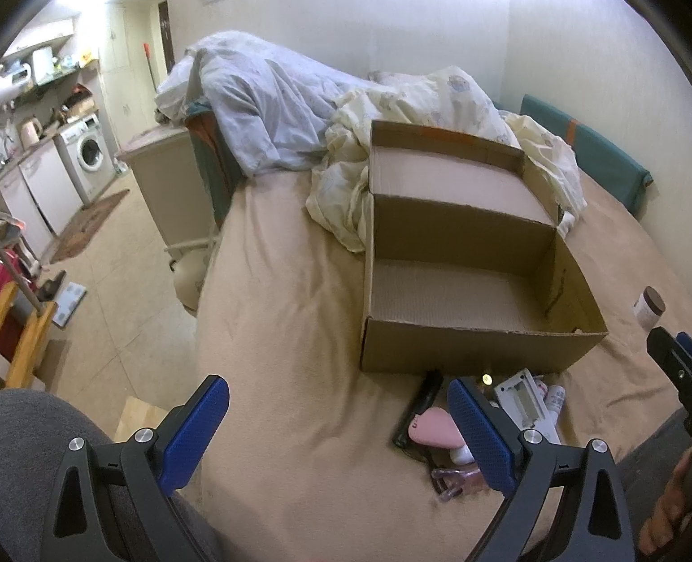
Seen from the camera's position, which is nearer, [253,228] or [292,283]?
[292,283]

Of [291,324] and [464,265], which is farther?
[464,265]

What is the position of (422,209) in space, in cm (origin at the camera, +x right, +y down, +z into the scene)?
(9.6, -9.2, 33.3)

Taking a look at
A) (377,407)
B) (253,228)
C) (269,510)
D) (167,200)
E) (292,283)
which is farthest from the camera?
(167,200)

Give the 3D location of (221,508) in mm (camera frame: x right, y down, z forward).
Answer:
(-113, 205, 168)

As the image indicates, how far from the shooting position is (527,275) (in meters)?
0.386

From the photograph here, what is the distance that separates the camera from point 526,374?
0.231 meters

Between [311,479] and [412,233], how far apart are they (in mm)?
314

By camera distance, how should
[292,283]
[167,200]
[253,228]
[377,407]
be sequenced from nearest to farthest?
1. [377,407]
2. [292,283]
3. [253,228]
4. [167,200]

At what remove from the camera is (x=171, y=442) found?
0.059 m

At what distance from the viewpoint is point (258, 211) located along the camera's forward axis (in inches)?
18.73

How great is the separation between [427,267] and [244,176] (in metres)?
0.433

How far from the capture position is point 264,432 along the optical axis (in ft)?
0.749

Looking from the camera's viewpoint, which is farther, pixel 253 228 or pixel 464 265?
pixel 253 228

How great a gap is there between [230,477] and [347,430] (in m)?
0.124

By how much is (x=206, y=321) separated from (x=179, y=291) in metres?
0.679

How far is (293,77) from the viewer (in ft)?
2.323

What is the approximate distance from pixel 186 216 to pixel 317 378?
84.0 centimetres

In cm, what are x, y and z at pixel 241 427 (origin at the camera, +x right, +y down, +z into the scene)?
(-10.2, 14.3, 22.9)

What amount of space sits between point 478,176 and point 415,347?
12.25 inches

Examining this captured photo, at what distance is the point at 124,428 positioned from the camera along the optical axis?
1.504 feet

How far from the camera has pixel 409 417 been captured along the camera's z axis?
238 millimetres

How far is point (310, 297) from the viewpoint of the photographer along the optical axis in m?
0.346
